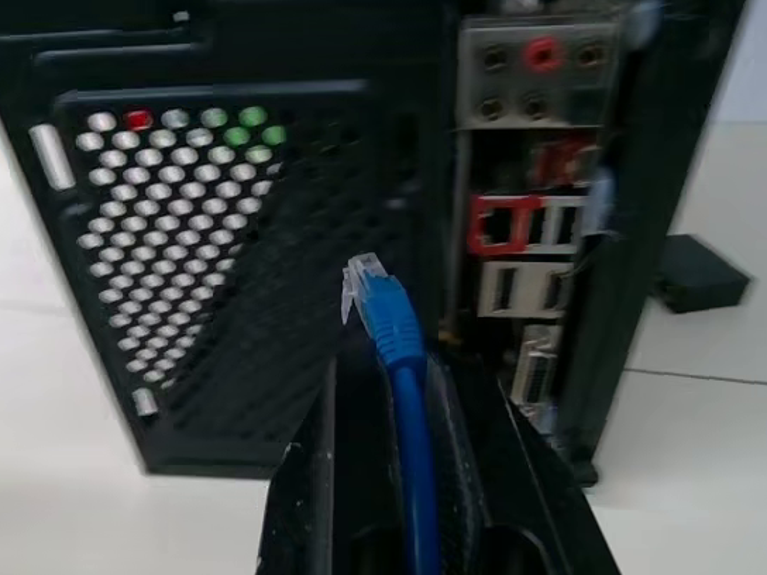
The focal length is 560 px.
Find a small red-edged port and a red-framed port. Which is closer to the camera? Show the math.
Small red-edged port: at (543, 52), depth: about 13.1 cm
Red-framed port: at (522, 207), depth: about 15.5 cm
Compare the depths: 13.1 < 15.5
Closer: small red-edged port
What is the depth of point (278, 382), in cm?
20.4
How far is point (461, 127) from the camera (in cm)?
14.2
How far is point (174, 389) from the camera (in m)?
0.209
